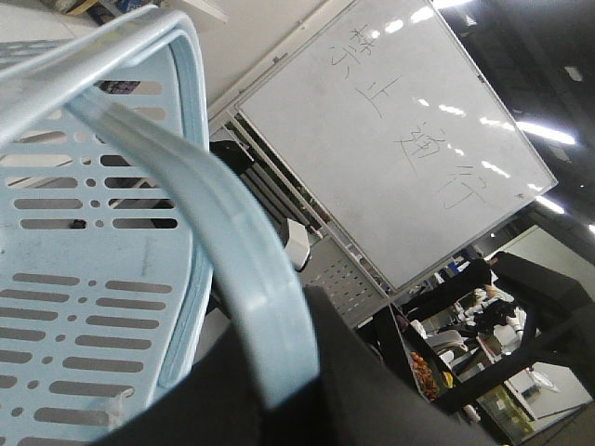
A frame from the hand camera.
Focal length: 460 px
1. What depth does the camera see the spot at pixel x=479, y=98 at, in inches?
73.4 in
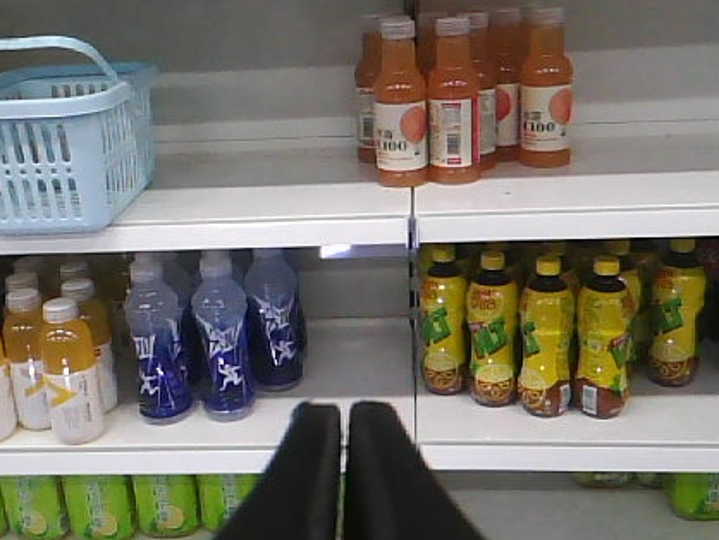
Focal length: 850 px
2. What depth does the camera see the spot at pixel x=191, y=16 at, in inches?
47.9 in
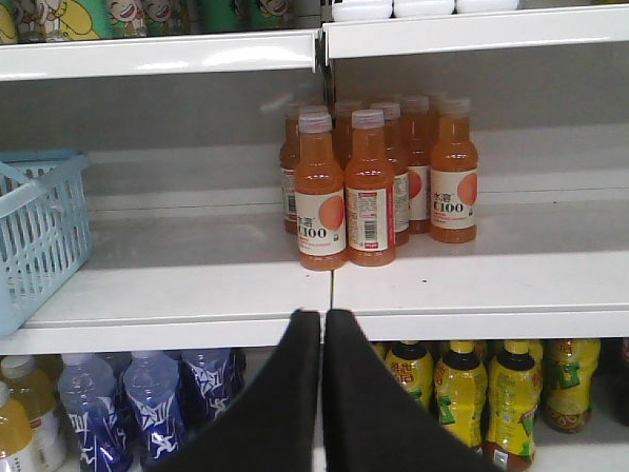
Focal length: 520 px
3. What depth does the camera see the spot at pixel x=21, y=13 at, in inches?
21.0 in
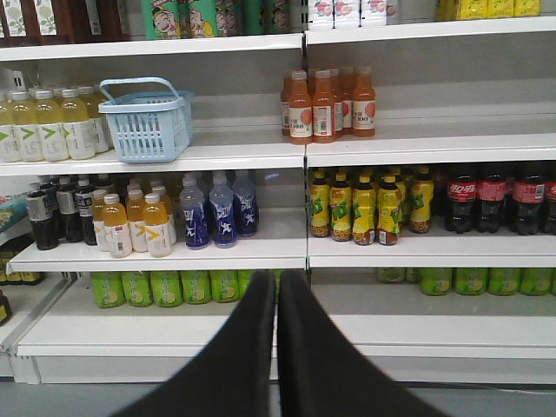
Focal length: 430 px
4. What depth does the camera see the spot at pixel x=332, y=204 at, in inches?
49.3 in
